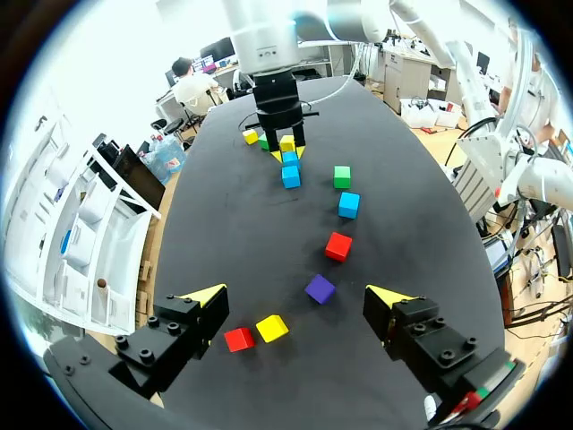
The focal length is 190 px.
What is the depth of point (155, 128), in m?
1.614
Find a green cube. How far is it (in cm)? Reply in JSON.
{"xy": [341, 170], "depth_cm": 33.3}
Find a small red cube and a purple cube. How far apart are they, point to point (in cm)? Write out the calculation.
Small red cube: at (338, 244), depth ≈ 26.4 cm
Purple cube: at (319, 288), depth ≈ 23.6 cm
Offset in the image plane ≈ 6.4 cm
Depth offset = 26.4 − 23.6 = 2.8 cm
Distance = √(offset in the image plane² + depth offset²) = √(6.4² + 2.8²) = 7.0 cm
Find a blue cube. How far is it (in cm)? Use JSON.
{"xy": [349, 202], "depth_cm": 29.7}
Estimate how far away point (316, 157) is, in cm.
40.6
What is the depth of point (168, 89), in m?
2.110
